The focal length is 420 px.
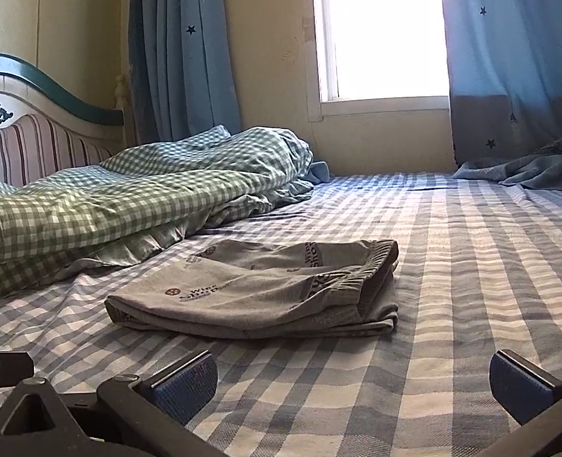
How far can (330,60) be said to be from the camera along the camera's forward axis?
5.082 ft

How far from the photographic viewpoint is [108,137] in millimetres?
1637

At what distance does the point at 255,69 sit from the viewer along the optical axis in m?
1.58

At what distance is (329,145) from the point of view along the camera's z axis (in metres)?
1.55

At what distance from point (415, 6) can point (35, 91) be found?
4.626 feet

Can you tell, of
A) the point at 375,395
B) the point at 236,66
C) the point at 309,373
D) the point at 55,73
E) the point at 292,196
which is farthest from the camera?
the point at 236,66

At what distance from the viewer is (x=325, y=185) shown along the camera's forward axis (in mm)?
1372

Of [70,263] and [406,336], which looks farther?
[70,263]

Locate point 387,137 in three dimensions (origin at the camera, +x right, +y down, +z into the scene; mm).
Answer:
(376, -332, 1467)

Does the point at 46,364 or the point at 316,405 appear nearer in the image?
the point at 316,405

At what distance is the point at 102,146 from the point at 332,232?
1259mm

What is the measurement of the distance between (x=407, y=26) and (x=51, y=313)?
58.48 inches

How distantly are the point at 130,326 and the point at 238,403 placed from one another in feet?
0.62

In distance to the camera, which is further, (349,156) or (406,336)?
(349,156)

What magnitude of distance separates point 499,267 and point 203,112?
1328mm

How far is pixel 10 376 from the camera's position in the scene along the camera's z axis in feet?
0.61

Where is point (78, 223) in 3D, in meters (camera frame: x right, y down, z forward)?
(-0.323, -0.011, 0.616)

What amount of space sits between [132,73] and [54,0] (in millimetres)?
478

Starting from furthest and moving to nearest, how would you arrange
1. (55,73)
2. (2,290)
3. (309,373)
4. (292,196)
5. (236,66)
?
(236,66) → (55,73) → (292,196) → (2,290) → (309,373)

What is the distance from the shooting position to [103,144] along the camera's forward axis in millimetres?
1612

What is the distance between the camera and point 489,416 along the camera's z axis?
200 mm

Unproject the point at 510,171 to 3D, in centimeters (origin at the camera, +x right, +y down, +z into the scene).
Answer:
(66.3, -17.7, 109.9)

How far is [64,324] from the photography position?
409mm
